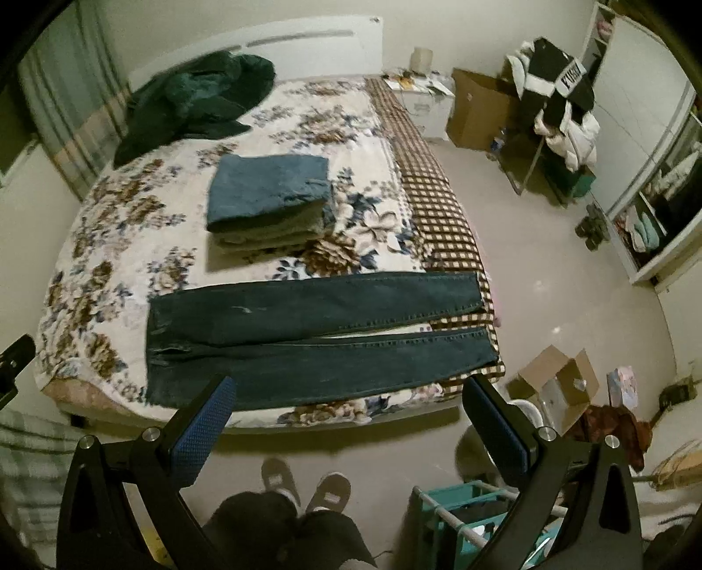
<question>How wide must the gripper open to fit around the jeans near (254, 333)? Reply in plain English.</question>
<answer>Side to side, the width of the jeans near (254, 333) is about 28.6cm.</answer>
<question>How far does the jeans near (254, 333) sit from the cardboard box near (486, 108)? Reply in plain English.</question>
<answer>The cardboard box near (486, 108) and the jeans near (254, 333) are 199.5cm apart.</answer>
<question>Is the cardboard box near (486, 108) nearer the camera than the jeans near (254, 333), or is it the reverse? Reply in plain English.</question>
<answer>Of the cardboard box near (486, 108) and the jeans near (254, 333), the shallower in depth is the jeans.</answer>
